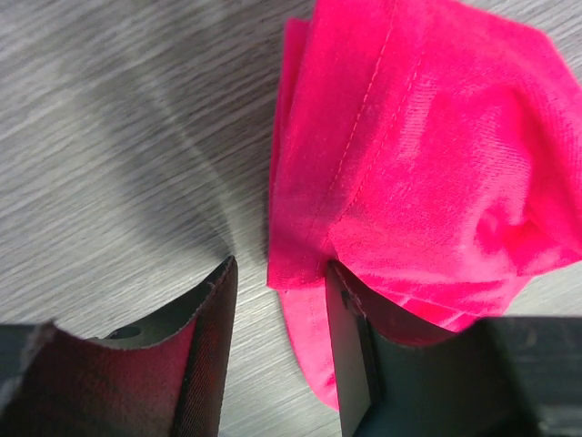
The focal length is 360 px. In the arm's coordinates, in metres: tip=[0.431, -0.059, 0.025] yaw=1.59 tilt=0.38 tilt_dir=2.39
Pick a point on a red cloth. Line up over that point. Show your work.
Red cloth: pixel (427, 164)
Going straight down, the gripper lands at: (283, 264)
Offset right in the image: about 0.049 m
Offset up in the image: about 0.045 m
Image right, in the arm's axes = (cos(yaw), sin(yaw)) = (cos(1.59), sin(1.59)) = (-0.019, 1.000)
Image up, in the arm's axes = (-sin(yaw), cos(yaw)) = (-1.000, -0.019)
Move = offset right * image right + offset up * image up = 0.049 * (-0.019, 1.000) + 0.045 * (-1.000, -0.019) = (-0.046, 0.048) m
New position = tip + move = (0.431, -0.059) + (-0.046, 0.048) = (0.385, -0.011) m
Distance to move = sqrt((-0.046)^2 + 0.048^2) = 0.066 m
Lined up to begin with (within 0.02 m)? 0.066 >= 0.02, so no
